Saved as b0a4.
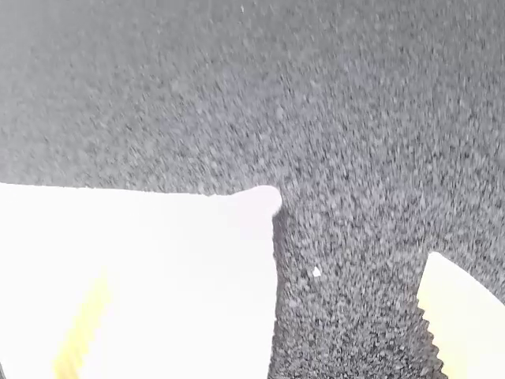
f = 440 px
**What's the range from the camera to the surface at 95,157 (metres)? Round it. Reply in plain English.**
Looking through the camera, the surface at 95,157 is about 0.21 metres away.

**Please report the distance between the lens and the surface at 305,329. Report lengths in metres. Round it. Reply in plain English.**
Relative to the camera, the surface at 305,329 sits at a depth of 0.14 metres.

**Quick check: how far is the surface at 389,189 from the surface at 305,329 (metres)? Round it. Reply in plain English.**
A string stretched from the surface at 389,189 to the surface at 305,329 would measure 0.06 metres.

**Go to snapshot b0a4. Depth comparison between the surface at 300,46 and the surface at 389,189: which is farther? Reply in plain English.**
Looking at the surface at 300,46 and the surface at 389,189, the one further back is the surface at 300,46.

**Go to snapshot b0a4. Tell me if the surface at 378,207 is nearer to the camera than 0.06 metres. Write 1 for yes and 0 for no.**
0

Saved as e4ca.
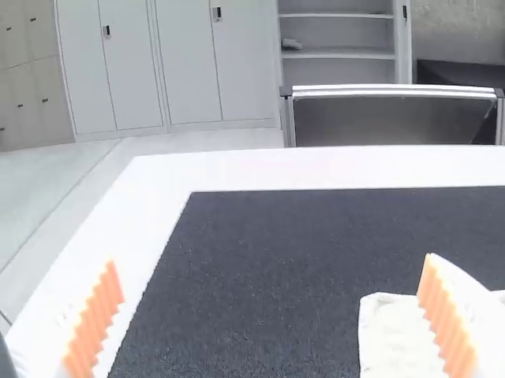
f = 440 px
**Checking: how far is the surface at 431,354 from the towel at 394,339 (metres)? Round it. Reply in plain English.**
In the real scene, the surface at 431,354 and the towel at 394,339 are separated by 0.05 metres, point to point.

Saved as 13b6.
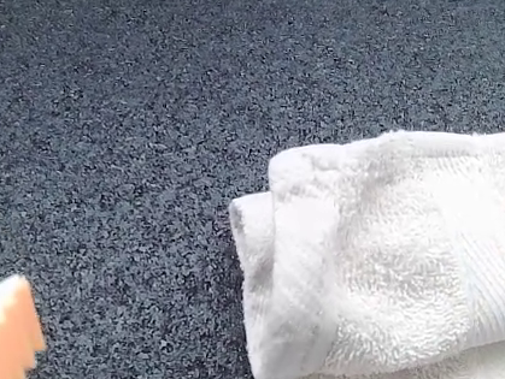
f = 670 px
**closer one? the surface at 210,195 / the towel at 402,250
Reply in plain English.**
Of the surface at 210,195 and the towel at 402,250, nearest the camera position is the towel at 402,250.

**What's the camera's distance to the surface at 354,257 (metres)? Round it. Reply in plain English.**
Relative to the camera, the surface at 354,257 sits at a depth of 0.19 metres.

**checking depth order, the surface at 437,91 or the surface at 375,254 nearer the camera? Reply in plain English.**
Out of the surface at 437,91 and the surface at 375,254, closest to the camera is the surface at 375,254.

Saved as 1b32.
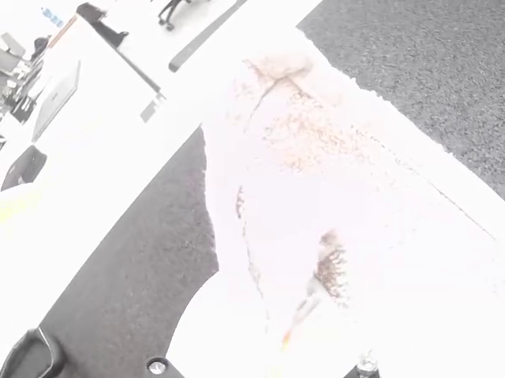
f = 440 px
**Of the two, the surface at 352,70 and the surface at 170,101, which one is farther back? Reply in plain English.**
Of the two, the surface at 352,70 and the surface at 170,101, the farther is the surface at 170,101.

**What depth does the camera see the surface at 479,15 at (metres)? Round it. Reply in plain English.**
The estimated depth of the surface at 479,15 from the camera is 0.27 metres.

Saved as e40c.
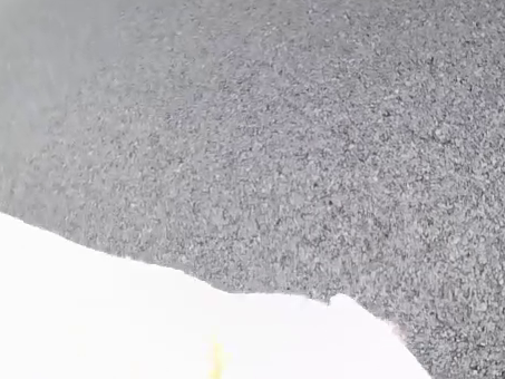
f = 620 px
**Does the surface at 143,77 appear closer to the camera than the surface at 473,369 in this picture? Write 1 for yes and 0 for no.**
0

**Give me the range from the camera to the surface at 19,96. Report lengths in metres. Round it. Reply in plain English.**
The depth of the surface at 19,96 is 0.46 metres.

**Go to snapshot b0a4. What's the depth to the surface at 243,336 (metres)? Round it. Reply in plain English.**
The surface at 243,336 is at a depth of 0.14 metres.

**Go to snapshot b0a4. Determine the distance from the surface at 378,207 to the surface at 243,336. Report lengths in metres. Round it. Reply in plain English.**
The surface at 378,207 and the surface at 243,336 sit about 0.07 metres from each other.

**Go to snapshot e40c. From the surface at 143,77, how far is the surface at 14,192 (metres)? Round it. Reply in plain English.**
The direct distance between the surface at 143,77 and the surface at 14,192 works out to 0.12 metres.

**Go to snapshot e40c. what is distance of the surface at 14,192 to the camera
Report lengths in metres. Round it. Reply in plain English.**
From the lens, the surface at 14,192 is about 0.39 metres away.

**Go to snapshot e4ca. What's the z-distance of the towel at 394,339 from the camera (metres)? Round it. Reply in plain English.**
The distance between the lens and the towel at 394,339 is 0.47 metres.

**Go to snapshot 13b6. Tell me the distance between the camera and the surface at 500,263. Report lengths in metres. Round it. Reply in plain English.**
As far as I can tell, the surface at 500,263 is 0.20 metres from the camera.

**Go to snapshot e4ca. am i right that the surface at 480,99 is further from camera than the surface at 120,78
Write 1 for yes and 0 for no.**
0

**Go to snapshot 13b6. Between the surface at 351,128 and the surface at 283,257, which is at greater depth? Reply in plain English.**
Ranking the surface at 351,128 and the surface at 283,257 by depth, the farther comes out as the surface at 351,128.

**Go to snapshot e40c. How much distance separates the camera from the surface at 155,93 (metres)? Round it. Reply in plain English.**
From where the picture was taken, the surface at 155,93 is about 0.35 metres away.

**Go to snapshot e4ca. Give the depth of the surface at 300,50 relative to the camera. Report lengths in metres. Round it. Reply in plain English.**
In camera coordinates, the surface at 300,50 has a depth of 3.68 metres.

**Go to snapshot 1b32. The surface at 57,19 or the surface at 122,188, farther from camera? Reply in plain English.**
Comparing how far the surface at 57,19 and the surface at 122,188 are from the camera, the farther is the surface at 57,19.

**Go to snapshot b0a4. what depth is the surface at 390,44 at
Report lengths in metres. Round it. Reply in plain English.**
In camera coordinates, the surface at 390,44 has a depth of 0.19 metres.

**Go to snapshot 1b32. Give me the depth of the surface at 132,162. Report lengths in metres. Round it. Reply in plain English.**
Measured from the camera, the surface at 132,162 is 0.50 metres away.

